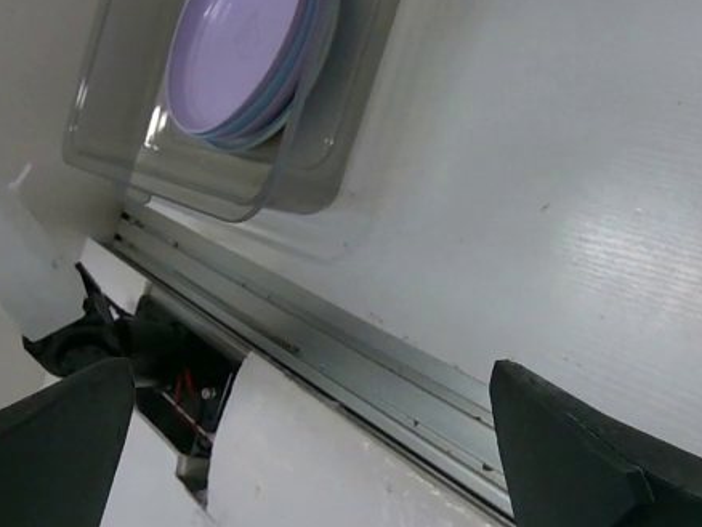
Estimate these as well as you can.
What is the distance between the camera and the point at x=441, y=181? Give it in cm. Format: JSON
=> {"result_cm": 42.5}
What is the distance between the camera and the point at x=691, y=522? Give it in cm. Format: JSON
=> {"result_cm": 6.5}
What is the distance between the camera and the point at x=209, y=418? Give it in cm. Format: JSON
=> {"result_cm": 54.1}
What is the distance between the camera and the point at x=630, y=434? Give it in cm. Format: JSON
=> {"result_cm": 9.7}
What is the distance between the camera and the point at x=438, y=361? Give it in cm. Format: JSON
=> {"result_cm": 40.3}
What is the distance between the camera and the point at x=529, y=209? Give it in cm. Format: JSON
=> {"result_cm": 37.3}
